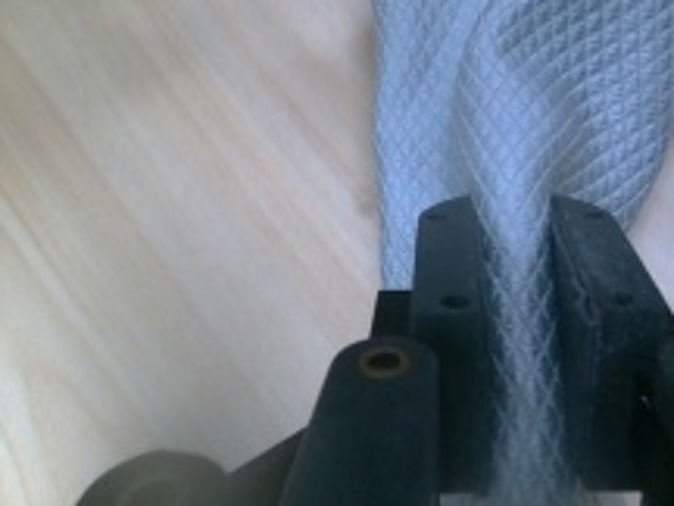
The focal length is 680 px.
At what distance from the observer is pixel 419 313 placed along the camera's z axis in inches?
2.98

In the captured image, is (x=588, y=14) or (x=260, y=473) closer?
(x=260, y=473)

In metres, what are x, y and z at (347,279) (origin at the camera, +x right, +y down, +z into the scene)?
(0.003, 0.006, 0.145)

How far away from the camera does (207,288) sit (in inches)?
6.10

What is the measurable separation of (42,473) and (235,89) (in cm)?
9.3

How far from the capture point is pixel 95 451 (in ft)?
0.502

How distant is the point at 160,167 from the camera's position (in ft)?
0.549

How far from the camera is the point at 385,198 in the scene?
0.119 metres

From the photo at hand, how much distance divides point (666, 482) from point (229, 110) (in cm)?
12.9

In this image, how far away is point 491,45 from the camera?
0.308 feet

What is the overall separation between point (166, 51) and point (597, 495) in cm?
14.4

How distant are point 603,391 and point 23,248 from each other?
0.144m

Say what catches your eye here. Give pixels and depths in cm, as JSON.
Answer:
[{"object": "white waffle cloth", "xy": [556, 42], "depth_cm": 9.4}]

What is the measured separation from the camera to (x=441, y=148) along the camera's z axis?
0.366ft

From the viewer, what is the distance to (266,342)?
0.148m

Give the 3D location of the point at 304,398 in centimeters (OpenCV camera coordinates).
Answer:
(-0.6, 2.9, 14.2)

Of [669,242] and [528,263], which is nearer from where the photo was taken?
[528,263]

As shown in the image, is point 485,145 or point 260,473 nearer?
point 260,473
